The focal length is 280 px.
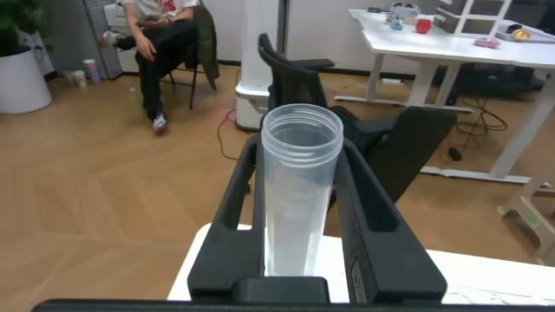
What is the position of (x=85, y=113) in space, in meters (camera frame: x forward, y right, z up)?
(2.085, -1.405, 0.310)

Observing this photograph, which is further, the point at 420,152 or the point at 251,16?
the point at 251,16

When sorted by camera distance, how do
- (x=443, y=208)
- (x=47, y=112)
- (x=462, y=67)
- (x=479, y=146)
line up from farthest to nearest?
(x=462, y=67)
(x=47, y=112)
(x=479, y=146)
(x=443, y=208)

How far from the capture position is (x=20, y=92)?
6.535ft

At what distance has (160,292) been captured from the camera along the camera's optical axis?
1.023 meters

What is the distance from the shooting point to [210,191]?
1.467 metres

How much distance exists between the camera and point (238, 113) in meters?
1.932

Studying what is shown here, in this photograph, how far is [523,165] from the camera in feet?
5.845

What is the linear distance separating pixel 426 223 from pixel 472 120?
139.0 cm

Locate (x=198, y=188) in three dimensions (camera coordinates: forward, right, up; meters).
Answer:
(1.489, -0.396, -0.177)

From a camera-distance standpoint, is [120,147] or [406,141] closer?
[406,141]

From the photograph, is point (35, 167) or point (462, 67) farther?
point (462, 67)

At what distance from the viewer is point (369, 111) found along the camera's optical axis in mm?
2327

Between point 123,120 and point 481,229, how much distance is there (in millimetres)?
2290

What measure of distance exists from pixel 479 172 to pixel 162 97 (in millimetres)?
2341

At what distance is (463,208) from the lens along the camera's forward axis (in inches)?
56.64

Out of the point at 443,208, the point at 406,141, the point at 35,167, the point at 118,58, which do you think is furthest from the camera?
the point at 118,58

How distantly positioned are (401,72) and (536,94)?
125.6 centimetres

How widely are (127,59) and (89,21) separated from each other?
44.1 centimetres

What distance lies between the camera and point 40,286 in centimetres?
102.7

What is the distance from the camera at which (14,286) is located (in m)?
1.030

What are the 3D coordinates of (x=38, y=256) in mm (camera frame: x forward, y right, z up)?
(1129, -953, -411)

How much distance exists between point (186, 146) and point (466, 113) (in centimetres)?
228.2
